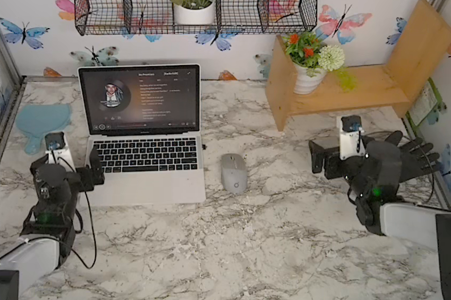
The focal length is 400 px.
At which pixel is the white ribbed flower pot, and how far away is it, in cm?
(306, 80), 102.0 cm
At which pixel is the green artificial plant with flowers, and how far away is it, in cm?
(305, 50), 97.4 cm
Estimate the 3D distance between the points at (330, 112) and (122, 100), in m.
0.590
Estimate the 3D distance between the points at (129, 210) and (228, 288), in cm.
28.6
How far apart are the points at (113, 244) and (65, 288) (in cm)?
13.2
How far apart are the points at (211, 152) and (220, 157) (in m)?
0.030
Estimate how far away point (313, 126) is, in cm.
112.1
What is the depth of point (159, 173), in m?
1.021
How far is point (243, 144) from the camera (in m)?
1.082
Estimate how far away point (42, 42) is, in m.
1.173
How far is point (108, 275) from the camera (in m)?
0.861
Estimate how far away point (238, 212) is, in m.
0.957
